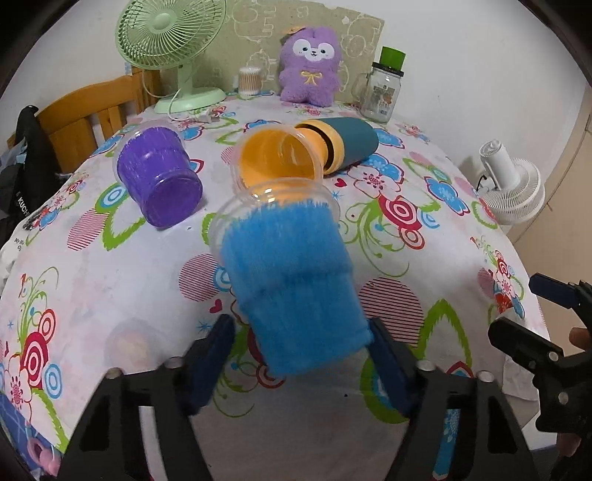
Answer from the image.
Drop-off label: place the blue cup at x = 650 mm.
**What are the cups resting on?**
A table with a patterned cloth

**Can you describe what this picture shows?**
A dark two-fingered gripper faces a blue cup, with purple and orange cups, a purple plush toy, a green fan and a jar with a green lid further back.

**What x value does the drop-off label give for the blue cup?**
The label gives an x value of 650 mm.

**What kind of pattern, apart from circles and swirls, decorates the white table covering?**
Floral

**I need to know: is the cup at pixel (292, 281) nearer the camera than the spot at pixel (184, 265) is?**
Yep.

